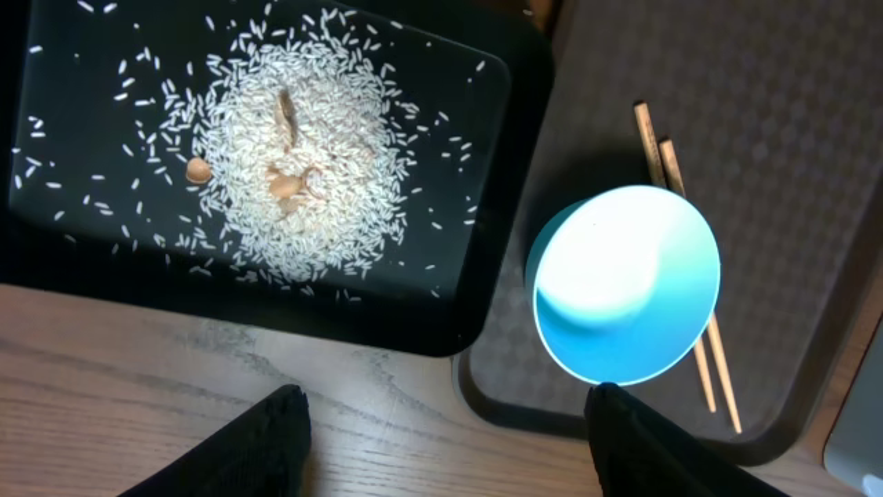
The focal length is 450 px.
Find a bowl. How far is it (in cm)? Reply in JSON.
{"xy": [624, 260], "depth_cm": 30.2}
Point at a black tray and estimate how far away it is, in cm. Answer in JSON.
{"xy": [403, 319], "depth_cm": 28.4}
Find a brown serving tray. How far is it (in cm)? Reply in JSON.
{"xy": [755, 73], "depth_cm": 30.2}
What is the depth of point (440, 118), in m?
0.267
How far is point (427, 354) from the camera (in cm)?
25.1
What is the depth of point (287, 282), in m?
0.268
